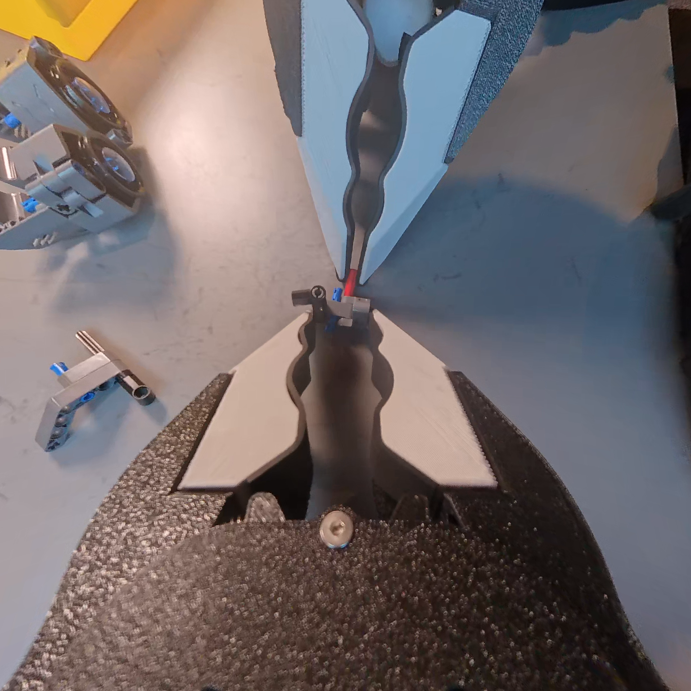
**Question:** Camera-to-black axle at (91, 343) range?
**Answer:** 14.8 cm.

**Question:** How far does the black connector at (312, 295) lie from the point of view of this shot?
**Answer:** 13.2 cm.

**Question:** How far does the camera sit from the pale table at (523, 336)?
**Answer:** 15.2 cm.

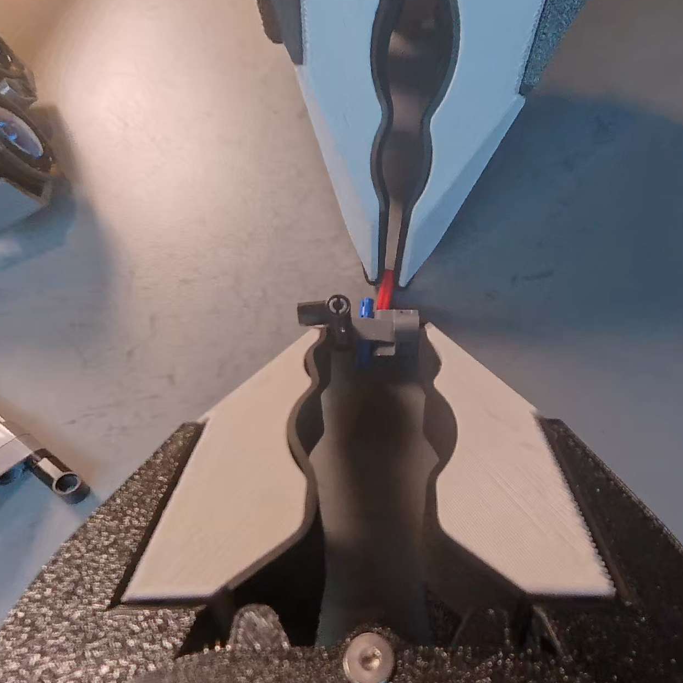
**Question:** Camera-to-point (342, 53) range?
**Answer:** 12.4 cm.

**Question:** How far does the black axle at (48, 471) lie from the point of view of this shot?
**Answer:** 14.2 cm.

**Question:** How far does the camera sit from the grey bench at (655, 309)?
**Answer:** 14.8 cm.

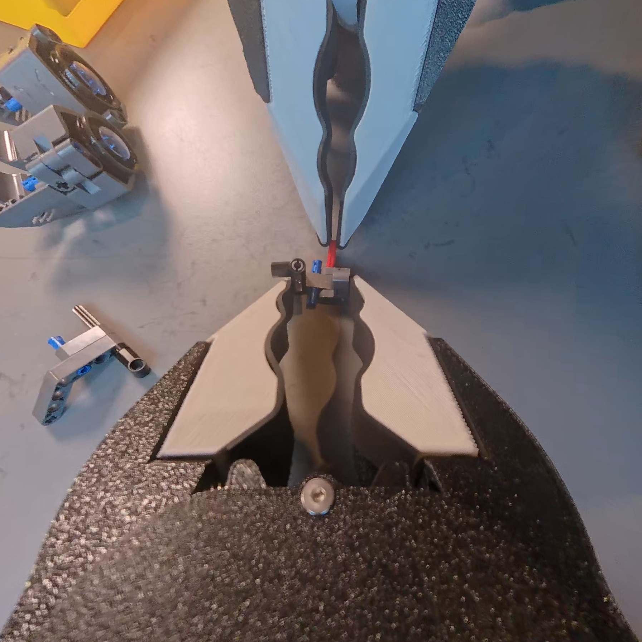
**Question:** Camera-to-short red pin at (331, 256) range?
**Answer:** 15.3 cm.

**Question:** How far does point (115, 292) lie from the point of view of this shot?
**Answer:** 16.0 cm.

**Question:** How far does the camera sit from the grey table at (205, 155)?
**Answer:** 17.6 cm.

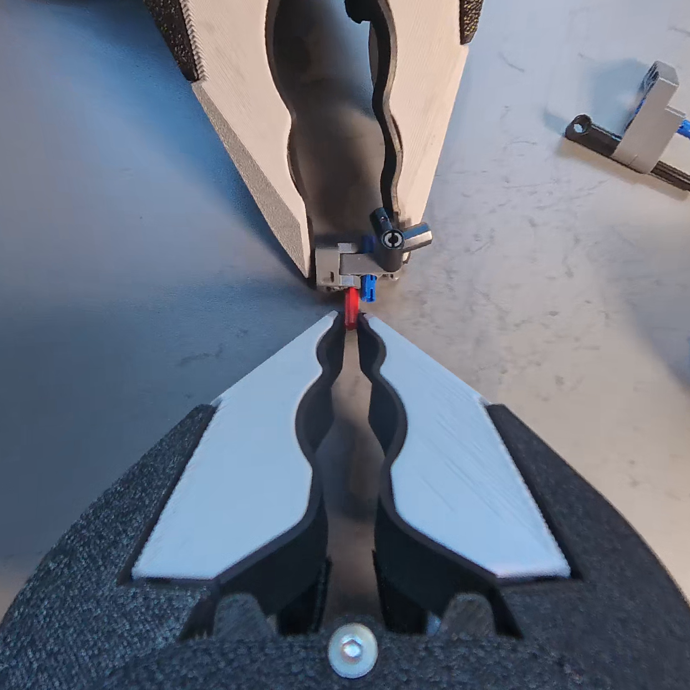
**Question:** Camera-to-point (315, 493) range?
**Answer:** 7.5 cm.

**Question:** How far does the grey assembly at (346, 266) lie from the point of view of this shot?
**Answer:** 15.3 cm.

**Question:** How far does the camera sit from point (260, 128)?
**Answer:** 12.7 cm.

